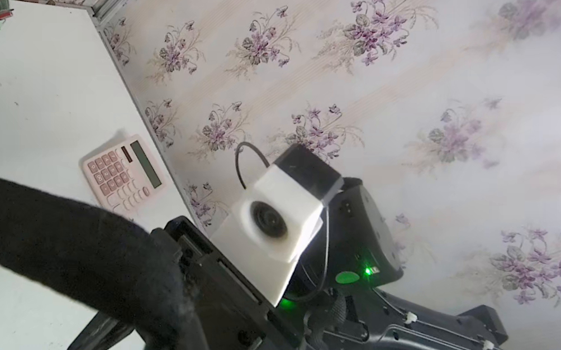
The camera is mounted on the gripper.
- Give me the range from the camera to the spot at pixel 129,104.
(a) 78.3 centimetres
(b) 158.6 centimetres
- (a) 78.3 centimetres
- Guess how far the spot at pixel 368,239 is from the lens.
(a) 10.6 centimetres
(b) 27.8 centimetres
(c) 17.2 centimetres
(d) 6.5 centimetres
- (b) 27.8 centimetres
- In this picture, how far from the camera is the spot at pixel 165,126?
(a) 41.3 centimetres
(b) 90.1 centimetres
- (b) 90.1 centimetres
